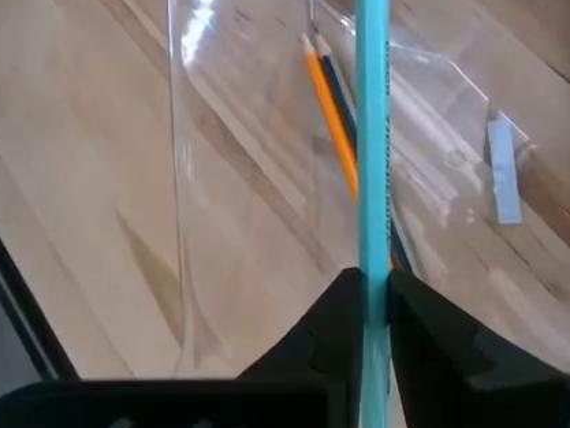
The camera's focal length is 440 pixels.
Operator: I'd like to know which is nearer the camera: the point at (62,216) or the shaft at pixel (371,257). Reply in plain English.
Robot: Comparing how far the point at (62,216) and the shaft at pixel (371,257) are from the camera, the nearer is the shaft at pixel (371,257).
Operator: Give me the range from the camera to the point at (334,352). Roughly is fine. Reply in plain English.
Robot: From the lens, the point at (334,352) is about 6 centimeters away.
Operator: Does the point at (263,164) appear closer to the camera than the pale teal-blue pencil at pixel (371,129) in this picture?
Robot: no
